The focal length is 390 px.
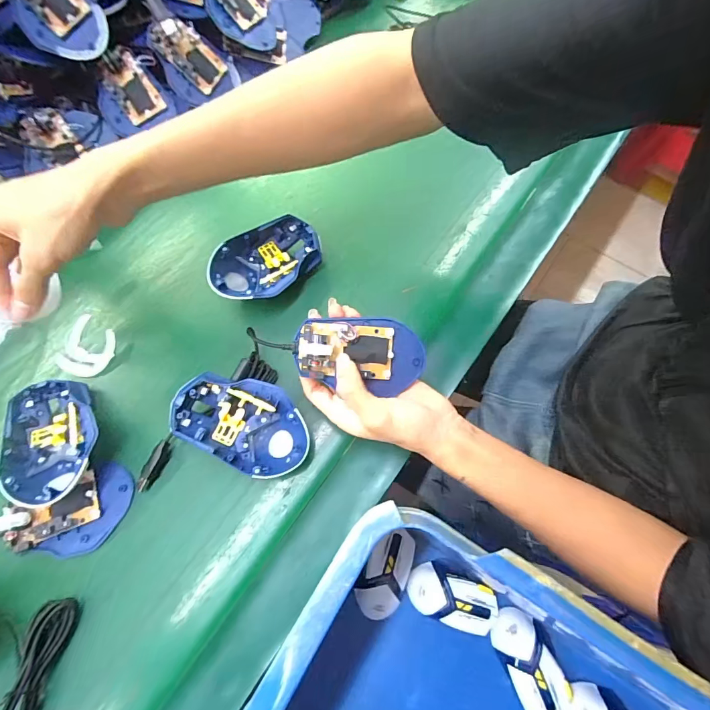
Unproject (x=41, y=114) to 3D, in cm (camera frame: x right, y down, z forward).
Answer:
(-34.5, -26.5, 43.0)

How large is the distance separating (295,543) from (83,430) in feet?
0.70

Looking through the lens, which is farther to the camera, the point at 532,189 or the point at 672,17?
the point at 532,189

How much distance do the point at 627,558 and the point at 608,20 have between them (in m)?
0.34

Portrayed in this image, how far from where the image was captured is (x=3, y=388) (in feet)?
1.31

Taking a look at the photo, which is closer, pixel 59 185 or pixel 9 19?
pixel 59 185

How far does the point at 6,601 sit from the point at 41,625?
0.04 m

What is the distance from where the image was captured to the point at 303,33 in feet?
1.76

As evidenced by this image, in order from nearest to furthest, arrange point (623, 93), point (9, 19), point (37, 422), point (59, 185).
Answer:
1. point (623, 93)
2. point (59, 185)
3. point (37, 422)
4. point (9, 19)

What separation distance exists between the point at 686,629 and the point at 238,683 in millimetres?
336

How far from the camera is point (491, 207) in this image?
1.506 ft

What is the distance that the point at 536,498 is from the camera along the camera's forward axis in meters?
0.31

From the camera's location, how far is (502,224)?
44.9 cm

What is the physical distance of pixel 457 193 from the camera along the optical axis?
1.525 feet

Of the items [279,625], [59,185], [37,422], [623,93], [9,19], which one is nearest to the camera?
[623,93]

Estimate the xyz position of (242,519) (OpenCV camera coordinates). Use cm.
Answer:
(-10.0, 14.7, 34.9)

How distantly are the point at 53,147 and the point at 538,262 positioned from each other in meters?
0.55

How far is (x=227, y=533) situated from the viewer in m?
0.35

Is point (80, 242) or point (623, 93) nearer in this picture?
point (623, 93)

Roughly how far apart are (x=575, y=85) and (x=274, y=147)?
19.5 centimetres

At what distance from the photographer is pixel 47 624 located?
1.031 ft

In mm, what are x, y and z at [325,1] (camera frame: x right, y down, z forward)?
(-41, -497, 548)

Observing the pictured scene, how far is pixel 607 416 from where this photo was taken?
1.248ft
